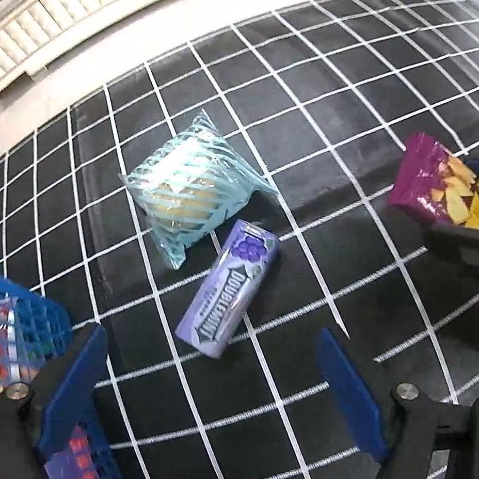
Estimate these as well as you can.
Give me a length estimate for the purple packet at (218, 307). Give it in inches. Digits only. 3.1
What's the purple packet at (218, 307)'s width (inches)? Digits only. 1.1
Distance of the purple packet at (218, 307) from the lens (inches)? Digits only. 6.9
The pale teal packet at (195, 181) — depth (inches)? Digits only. 7.5
